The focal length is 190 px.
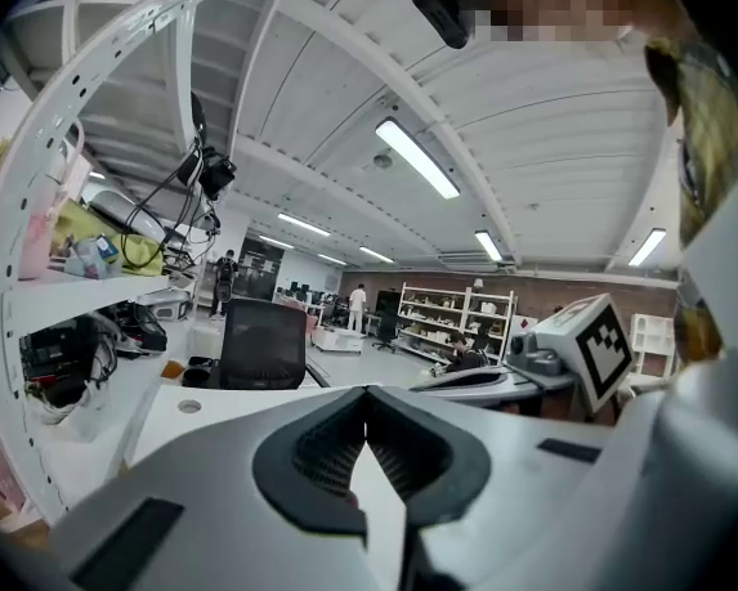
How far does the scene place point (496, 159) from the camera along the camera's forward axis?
1.66 meters

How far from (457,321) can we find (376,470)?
4773mm

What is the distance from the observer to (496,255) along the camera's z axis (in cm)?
332.2

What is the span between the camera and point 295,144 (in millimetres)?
2096

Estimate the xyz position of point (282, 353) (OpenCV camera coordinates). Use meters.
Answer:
(-0.511, 0.348, 1.071)

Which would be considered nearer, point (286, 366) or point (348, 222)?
point (286, 366)

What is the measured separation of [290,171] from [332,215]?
1.73 metres

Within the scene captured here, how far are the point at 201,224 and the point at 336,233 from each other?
4.13 m

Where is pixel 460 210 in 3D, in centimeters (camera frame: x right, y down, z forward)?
(151.5, -139.5, 289.9)

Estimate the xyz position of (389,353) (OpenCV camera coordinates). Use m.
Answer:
(0.538, 1.503, 4.915)

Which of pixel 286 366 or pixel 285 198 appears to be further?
pixel 285 198

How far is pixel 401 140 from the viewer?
1.44 meters

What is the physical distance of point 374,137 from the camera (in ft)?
6.01

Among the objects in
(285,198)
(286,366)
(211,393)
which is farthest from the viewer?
(285,198)

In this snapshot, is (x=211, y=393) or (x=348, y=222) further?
(x=348, y=222)

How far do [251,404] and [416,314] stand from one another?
509.4 centimetres

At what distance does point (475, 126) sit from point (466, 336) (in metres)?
4.05

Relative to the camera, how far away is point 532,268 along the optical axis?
12.257 feet

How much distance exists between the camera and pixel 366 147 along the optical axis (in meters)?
2.02

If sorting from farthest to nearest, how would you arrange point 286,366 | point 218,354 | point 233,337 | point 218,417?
point 218,354, point 286,366, point 233,337, point 218,417

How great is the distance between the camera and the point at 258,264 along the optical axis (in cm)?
484.9

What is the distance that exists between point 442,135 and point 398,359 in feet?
13.85

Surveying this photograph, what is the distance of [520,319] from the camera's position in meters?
3.44
